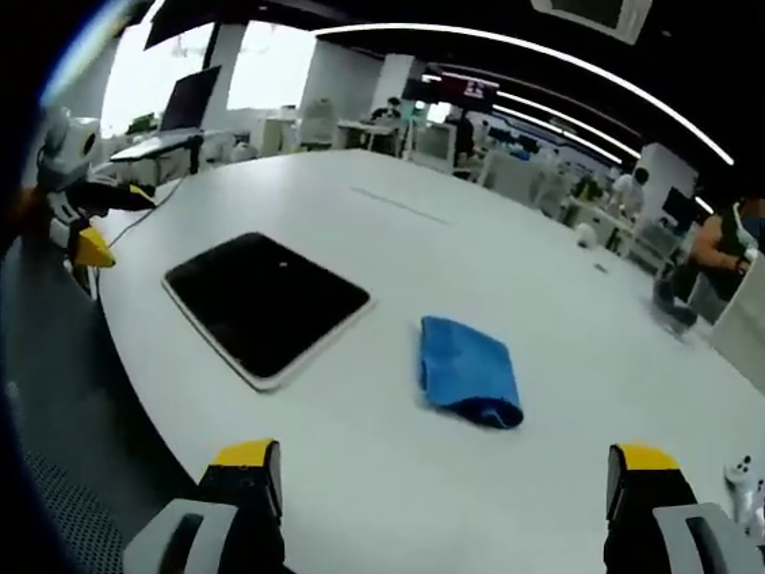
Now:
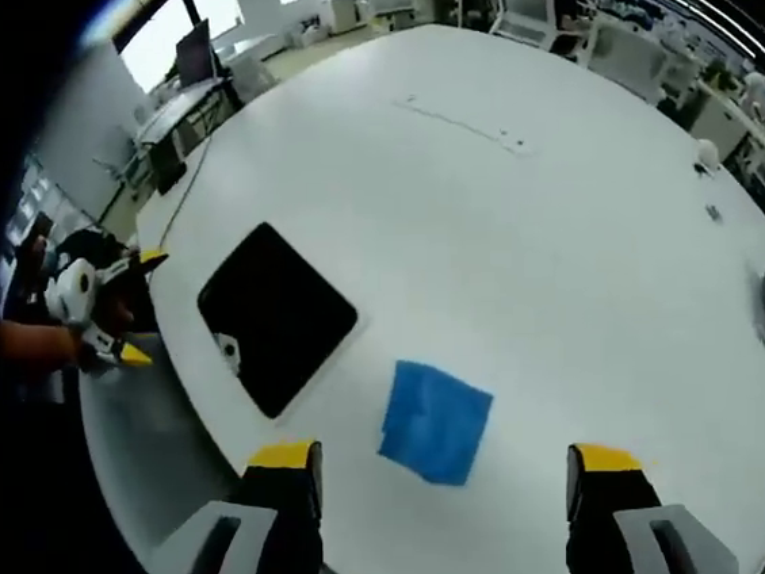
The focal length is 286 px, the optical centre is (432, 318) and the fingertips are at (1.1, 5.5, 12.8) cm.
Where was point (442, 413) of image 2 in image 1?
[474, 354]
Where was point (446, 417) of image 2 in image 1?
[479, 358]
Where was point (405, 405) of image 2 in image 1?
[439, 348]
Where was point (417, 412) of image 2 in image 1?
[453, 352]
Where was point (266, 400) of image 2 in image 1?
[258, 363]
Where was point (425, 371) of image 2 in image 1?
[450, 323]
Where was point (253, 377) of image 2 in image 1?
[243, 343]
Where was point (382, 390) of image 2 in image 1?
[407, 345]
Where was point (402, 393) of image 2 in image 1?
[434, 339]
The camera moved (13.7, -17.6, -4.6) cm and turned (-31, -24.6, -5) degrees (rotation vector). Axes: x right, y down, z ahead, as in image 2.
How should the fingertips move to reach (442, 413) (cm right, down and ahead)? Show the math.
Same point in image 1: (474, 354)
Lens distortion: small
Corrected for the turn = (474, 354) rotated by (31, 24.6, 5) degrees = (635, 192)
Parallax in y = 192 - 413 = -221 px
Pixels from centre = 192 - 318 = -126 px
Depth = (focal length * move down - pixels from centre * move ahead) / parallax = (286 * (-17.6) - (-126) * (-4.6)) / (-221) = (-5033.6 - 579.6) / (-221) = -5613.2 / (-221) = 25.4 cm
Right of the camera: about 0.9 cm
Down from the camera: about 8.7 cm
Offset = (right, down, depth) - fingertips = (0.9, 8.7, 25.4) - (1.1, 5.5, 12.8) = (-0.2, 3.2, 12.6) cm
Is that point where the fingertips would close? no
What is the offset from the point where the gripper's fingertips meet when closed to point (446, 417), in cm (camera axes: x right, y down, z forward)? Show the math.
Same point in image 1: (479, 358)
Lens distortion: small
Corrected for the turn = (479, 358) rotated by (31, 24.6, 5) degrees = (641, 198)
Parallax in y = 198 - 417 = -219 px
Pixels from centre = 198 - 318 = -120 px
Depth = (focal length * move down - pixels from centre * move ahead) / parallax = (286 * (-17.6) - (-120) * (-4.6)) / (-219) = (-5033.6 - 552) / (-219) = -5585.6 / (-219) = 25.5 cm
Right of the camera: about 1.3 cm
Down from the camera: about 9.2 cm
Offset = (right, down, depth) - fingertips = (1.3, 9.2, 25.5) - (1.1, 5.5, 12.8) = (0.2, 3.7, 12.7) cm
Is that point where the fingertips would close? no
